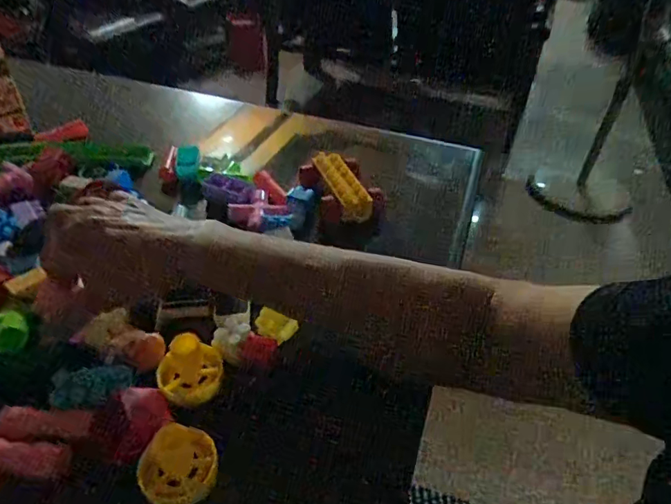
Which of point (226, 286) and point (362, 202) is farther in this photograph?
point (362, 202)

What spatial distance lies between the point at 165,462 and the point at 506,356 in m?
0.219

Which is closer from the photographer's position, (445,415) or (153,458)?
(153,458)

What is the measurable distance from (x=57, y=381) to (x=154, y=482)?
0.321 ft

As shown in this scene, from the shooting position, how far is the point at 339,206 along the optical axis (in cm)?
46.6

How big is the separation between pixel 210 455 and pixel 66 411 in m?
0.096

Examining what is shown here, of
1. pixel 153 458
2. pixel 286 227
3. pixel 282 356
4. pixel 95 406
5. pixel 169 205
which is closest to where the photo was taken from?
pixel 153 458

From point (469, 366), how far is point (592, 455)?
88 mm

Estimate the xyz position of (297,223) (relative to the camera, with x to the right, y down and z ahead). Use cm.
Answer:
(-3.7, -2.8, 46.4)

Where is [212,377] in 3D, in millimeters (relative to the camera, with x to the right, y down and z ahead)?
(-84, 86, 330)

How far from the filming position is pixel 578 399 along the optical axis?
0.970 feet

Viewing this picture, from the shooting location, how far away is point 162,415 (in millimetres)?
312

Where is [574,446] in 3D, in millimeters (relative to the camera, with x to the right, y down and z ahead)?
(149, 121, 298)

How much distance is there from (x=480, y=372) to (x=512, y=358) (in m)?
0.024

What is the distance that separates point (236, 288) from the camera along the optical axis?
13.54 inches

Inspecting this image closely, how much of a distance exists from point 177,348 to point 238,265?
69 millimetres

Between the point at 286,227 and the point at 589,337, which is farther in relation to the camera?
the point at 286,227

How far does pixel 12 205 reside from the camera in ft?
1.476

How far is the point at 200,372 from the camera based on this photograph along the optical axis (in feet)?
1.090

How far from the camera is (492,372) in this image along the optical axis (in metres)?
0.320

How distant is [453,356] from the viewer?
1.075ft

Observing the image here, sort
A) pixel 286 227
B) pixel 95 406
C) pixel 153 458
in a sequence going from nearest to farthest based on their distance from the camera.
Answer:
pixel 153 458
pixel 95 406
pixel 286 227

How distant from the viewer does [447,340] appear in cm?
32.6
